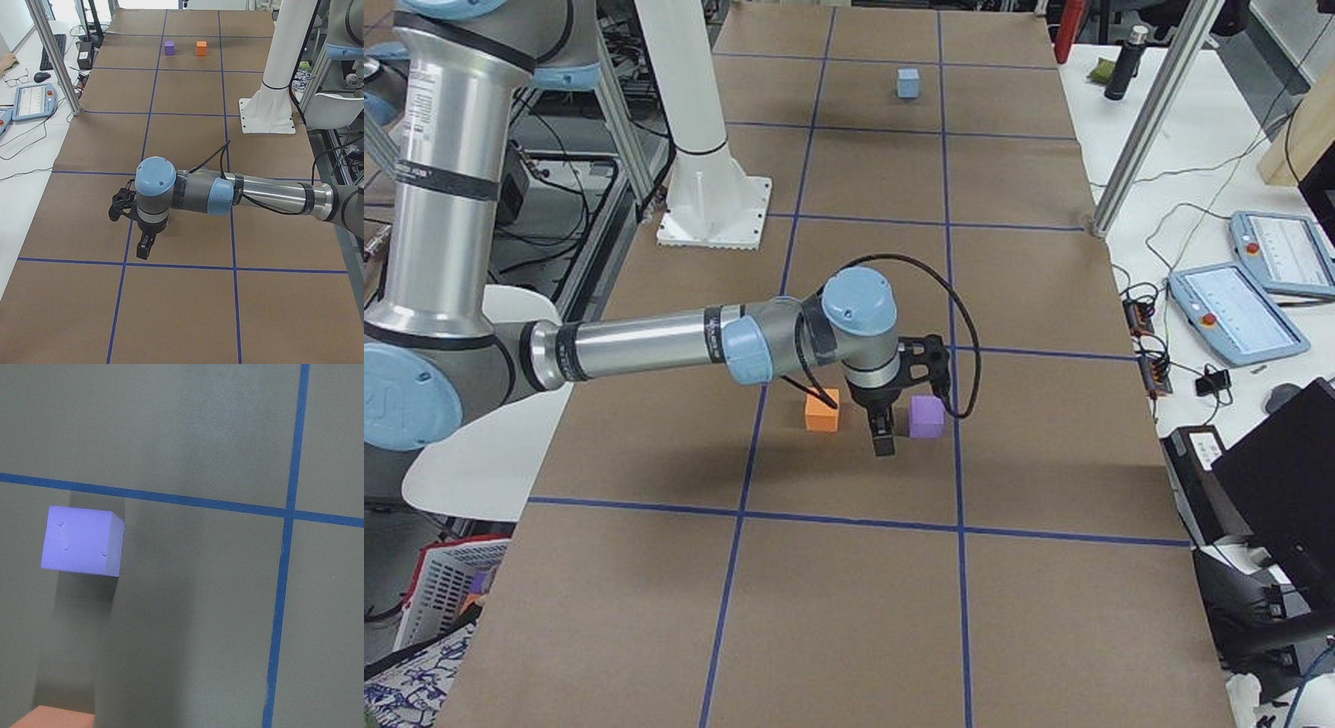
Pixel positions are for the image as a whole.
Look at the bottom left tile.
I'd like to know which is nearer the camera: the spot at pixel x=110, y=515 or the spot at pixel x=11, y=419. the spot at pixel x=110, y=515
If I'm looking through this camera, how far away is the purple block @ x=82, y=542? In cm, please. 33.0 cm
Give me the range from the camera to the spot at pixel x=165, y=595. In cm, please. 38.2 cm
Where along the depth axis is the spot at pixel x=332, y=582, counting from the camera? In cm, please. 37.7 cm
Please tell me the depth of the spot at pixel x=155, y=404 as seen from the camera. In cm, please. 40.8 cm
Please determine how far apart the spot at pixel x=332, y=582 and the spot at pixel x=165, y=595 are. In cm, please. 18.1 cm
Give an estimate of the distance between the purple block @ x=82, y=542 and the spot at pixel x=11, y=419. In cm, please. 20.0 cm
